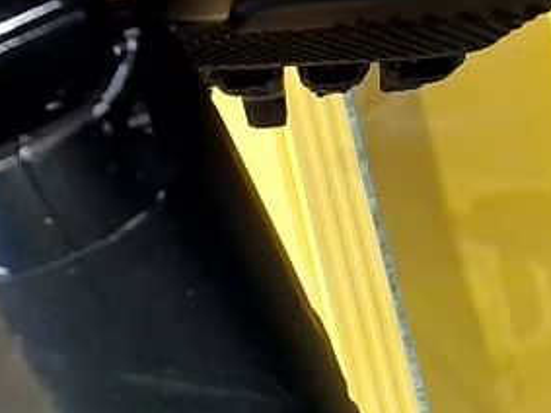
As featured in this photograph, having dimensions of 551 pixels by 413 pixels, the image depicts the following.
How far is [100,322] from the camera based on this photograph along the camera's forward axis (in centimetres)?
6.0

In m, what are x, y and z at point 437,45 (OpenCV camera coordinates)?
(0.023, -0.023, 0.084)

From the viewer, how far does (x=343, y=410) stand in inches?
3.03

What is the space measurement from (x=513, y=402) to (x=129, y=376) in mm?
685

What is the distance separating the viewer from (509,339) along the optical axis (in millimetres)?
646

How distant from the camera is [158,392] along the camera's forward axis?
0.212 ft

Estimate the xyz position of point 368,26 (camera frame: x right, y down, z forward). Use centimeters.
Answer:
(1.1, -2.2, 7.2)

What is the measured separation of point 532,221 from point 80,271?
0.601 m

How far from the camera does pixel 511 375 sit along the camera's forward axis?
65.2 centimetres

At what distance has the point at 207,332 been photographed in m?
0.063

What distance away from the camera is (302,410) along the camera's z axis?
0.070m

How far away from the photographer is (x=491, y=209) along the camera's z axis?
0.635 metres

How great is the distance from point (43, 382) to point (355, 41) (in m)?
0.057

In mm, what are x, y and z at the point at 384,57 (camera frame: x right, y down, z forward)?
(16, -22, 87)

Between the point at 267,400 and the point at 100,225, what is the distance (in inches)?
1.12

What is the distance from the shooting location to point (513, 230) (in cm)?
61.6

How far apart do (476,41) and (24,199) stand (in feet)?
0.214
